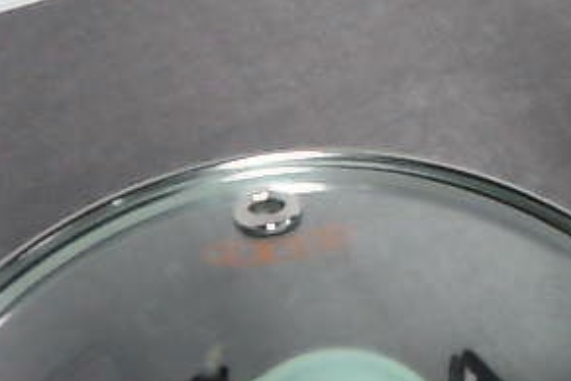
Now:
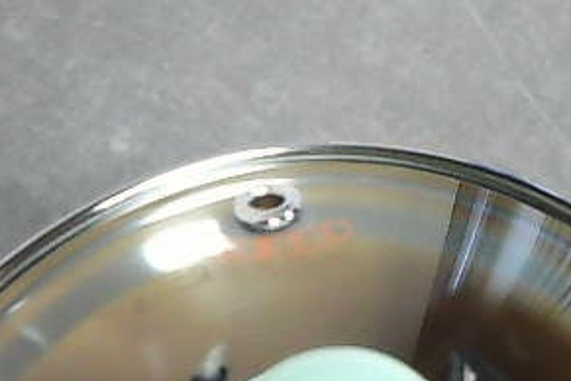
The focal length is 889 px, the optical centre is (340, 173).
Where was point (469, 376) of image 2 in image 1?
on the gripper
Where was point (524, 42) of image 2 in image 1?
out of view
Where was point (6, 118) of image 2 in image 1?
out of view
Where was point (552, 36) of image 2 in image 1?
out of view
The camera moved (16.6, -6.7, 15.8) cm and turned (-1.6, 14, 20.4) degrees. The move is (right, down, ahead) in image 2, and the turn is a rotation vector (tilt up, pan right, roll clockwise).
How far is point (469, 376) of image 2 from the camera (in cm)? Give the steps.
In image 1: it moves with the camera, so can't triangulate
Depth by eye ≈ 11.2 cm
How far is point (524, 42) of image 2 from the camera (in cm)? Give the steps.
In image 1: out of view, so can't triangulate
Depth by eye ≈ 40.7 cm
